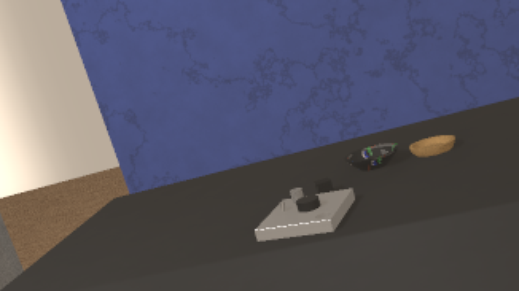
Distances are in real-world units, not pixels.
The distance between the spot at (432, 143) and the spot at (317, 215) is 30cm.
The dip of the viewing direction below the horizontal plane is 10 degrees.
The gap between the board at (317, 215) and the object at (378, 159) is 10cm.
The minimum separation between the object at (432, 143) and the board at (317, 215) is 15cm.
